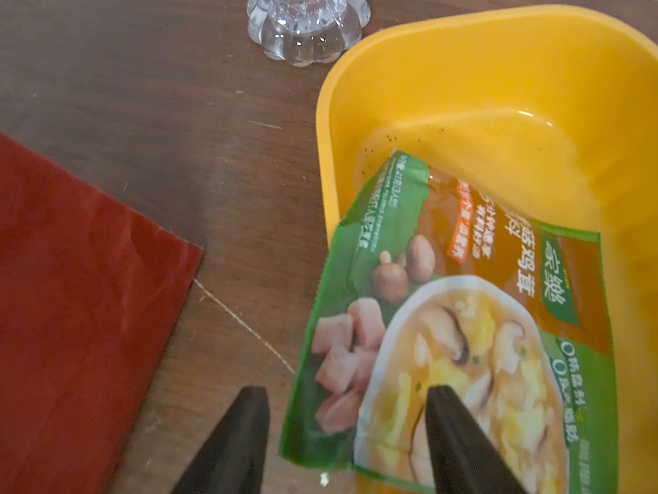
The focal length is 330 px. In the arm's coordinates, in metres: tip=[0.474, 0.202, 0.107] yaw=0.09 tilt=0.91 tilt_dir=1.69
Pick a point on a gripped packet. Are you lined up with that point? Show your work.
Gripped packet: at (514, 293)
Going straight down, the gripper lands at: (340, 385)
Error right in the picture ≈ 0.072 m
Error up in the picture ≈ 0.034 m
Picture right, in the arm's axes = (cos(yaw), sin(yaw)) = (cos(0.09), sin(0.09)) = (0.996, 0.090)
Picture up, in the arm's axes = (-sin(yaw), cos(yaw)) = (-0.090, 0.996)
Move = error right · picture right + error up · picture up = 0.072 · (0.996, 0.090) + 0.034 · (-0.090, 0.996) = (0.069, 0.040) m
New position = tip + move = (0.474, 0.202) + (0.069, 0.040) = (0.543, 0.242) m
Length of the move = √(0.069² + 0.040²) = 0.080 m
Lined up (within 0.02 m)? 0.080 ≥ 0.02, so no
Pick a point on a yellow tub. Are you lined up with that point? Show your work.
Yellow tub: at (537, 100)
Going straight down, the gripper lands at: (340, 385)
Error right in the picture ≈ 0.124 m
Error up in the picture ≈ 0.152 m
Picture right, in the arm's axes = (cos(yaw), sin(yaw)) = (cos(0.09), sin(0.09)) = (0.996, 0.090)
Picture up, in the arm's axes = (-sin(yaw), cos(yaw)) = (-0.090, 0.996)
Move = error right · picture right + error up · picture up = 0.124 · (0.996, 0.090) + 0.152 · (-0.090, 0.996) = (0.110, 0.163) m
New position = tip + move = (0.474, 0.202) + (0.110, 0.163) = (0.584, 0.365) m
Length of the move = √(0.110² + 0.163²) = 0.197 m
Lined up (within 0.02 m)? 0.197 ≥ 0.02, so no
